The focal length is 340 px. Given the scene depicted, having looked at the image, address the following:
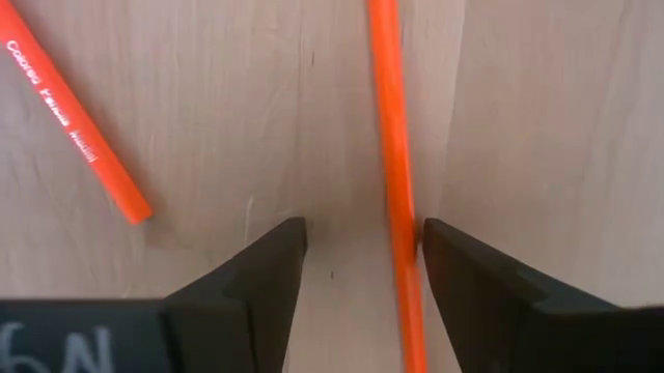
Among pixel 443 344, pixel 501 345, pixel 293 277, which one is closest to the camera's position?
pixel 501 345

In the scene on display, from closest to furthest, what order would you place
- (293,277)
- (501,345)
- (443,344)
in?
(501,345)
(293,277)
(443,344)

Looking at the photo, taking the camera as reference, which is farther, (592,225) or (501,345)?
(592,225)

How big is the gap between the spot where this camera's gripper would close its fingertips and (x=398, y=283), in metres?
0.018

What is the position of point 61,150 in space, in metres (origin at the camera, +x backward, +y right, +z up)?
(-0.095, -0.077, 0.010)

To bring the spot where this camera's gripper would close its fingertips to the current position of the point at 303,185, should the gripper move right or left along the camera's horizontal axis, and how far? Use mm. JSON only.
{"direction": "left", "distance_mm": 19}

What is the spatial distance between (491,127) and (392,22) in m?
0.043

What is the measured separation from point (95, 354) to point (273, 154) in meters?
0.070

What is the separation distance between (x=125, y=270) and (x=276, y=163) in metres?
0.058

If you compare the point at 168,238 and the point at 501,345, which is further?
the point at 168,238

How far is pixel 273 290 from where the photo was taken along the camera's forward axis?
2.87 inches

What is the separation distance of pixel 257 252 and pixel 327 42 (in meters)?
0.060

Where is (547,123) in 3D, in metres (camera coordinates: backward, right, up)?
(-0.103, 0.067, 0.019)

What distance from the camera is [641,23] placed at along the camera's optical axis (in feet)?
0.323

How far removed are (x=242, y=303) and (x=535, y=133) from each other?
9.8cm

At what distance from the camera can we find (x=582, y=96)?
0.336 feet

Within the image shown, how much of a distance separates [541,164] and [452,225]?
0.111 feet

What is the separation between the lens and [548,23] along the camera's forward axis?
97 millimetres

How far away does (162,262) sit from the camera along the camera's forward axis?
0.342ft

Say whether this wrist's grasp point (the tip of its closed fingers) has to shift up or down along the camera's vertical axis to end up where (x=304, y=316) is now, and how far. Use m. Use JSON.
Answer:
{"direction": "down", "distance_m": 0.025}

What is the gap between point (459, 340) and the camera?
0.275 ft

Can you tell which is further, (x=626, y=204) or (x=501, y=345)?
(x=626, y=204)

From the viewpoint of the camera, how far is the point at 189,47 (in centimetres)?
9.1

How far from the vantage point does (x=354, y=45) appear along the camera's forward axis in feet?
0.310

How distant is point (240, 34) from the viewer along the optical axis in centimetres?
9.2

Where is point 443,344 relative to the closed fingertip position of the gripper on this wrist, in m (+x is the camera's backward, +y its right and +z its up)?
(-0.009, 0.029, -0.038)

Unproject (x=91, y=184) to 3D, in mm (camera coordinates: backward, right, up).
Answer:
(-97, -70, 0)
